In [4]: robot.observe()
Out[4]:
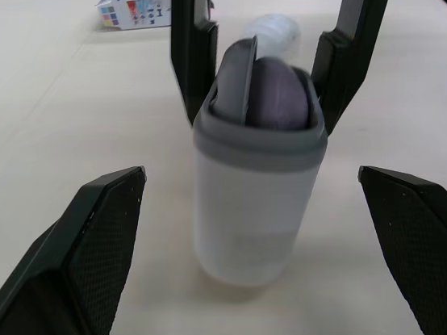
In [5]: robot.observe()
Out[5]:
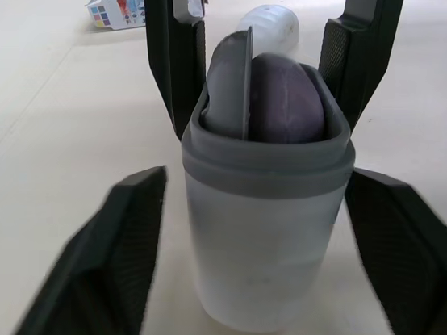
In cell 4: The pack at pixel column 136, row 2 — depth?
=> approximately 0.321 m
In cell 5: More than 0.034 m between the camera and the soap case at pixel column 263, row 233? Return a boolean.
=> true
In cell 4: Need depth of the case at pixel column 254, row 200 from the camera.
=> approximately 0.098 m
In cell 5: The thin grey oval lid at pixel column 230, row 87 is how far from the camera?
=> approximately 0.076 m
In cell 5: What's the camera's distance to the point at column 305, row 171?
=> approximately 0.069 m
